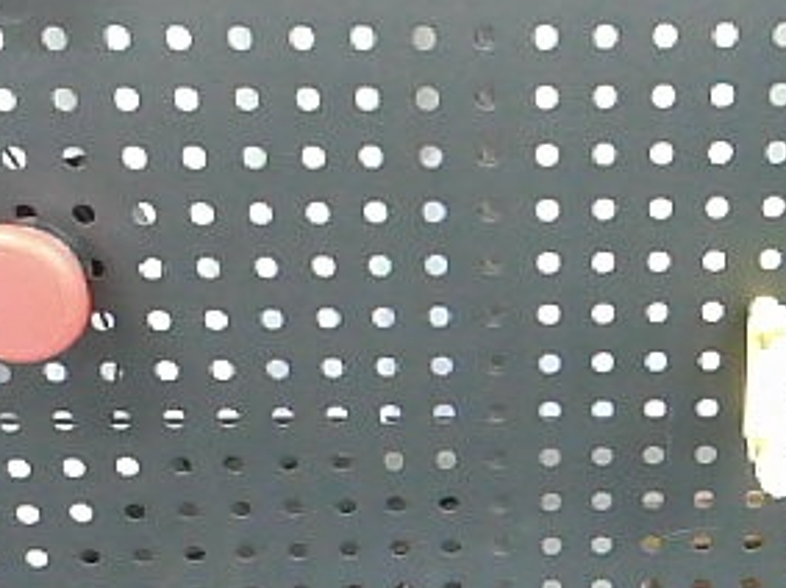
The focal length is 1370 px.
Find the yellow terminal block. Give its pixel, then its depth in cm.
(773, 417), 36.7 cm
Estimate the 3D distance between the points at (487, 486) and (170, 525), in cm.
9.8
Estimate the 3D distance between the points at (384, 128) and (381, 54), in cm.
2.0
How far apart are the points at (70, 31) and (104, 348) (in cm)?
8.8
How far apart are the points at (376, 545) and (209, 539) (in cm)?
5.1
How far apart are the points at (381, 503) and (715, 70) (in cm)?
16.3
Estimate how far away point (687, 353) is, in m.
0.40
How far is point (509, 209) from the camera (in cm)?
38.0
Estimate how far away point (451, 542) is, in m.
0.43
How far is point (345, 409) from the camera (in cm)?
40.4
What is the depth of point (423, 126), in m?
0.37
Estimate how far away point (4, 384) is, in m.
0.40
